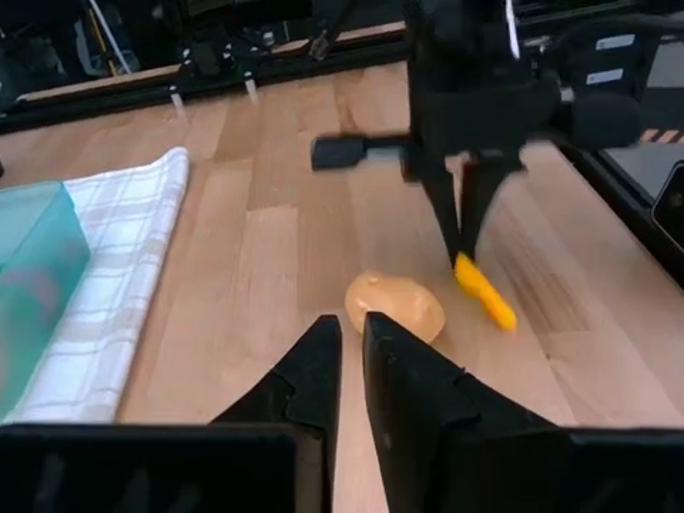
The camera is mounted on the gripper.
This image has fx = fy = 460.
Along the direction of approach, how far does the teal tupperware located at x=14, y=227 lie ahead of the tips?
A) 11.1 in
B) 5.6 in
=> A) 11.1 in
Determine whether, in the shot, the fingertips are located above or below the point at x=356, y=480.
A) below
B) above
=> B) above
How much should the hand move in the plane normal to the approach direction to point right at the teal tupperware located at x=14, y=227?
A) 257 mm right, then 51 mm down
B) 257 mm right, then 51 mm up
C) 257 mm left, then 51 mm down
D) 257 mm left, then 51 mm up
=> C) 257 mm left, then 51 mm down
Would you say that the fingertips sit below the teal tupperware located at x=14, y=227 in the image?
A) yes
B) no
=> A) yes
